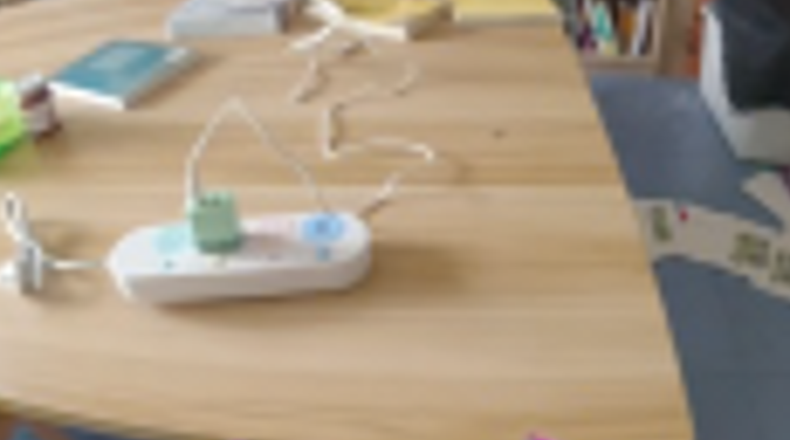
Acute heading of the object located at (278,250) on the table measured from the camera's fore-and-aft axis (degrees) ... 88°
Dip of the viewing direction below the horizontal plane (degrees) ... 40°
